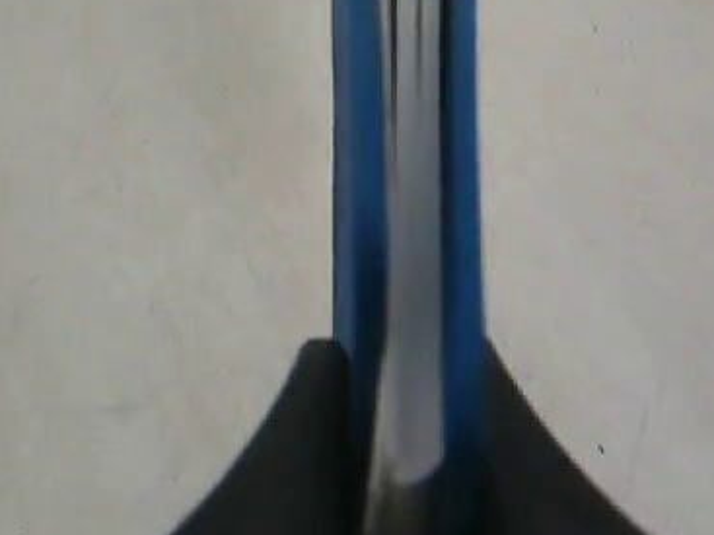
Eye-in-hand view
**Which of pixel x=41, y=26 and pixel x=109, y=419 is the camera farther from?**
pixel x=41, y=26

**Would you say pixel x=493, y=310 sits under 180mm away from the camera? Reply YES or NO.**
NO

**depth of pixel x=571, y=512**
81mm

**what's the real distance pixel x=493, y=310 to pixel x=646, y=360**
61mm

